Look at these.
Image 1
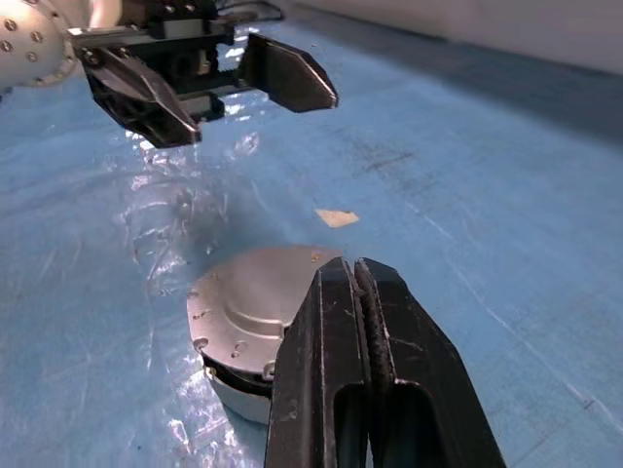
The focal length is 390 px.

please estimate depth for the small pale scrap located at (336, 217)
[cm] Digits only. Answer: 30.9
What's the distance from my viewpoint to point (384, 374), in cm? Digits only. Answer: 6.2
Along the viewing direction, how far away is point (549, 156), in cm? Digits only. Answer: 36.2
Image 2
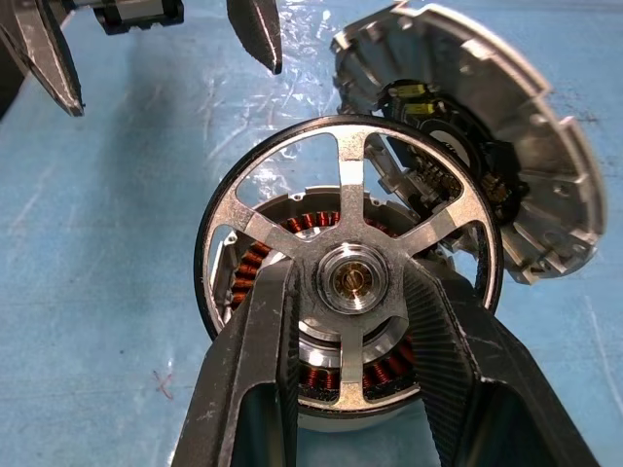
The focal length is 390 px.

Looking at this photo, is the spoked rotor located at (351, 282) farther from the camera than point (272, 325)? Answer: Yes.
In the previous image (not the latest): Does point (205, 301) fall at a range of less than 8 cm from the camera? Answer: No.
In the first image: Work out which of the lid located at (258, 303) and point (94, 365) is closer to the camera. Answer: lid located at (258, 303)
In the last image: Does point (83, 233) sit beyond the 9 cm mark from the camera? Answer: Yes.
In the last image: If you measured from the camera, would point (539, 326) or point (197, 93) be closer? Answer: point (539, 326)
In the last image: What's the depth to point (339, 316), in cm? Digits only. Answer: 9.9
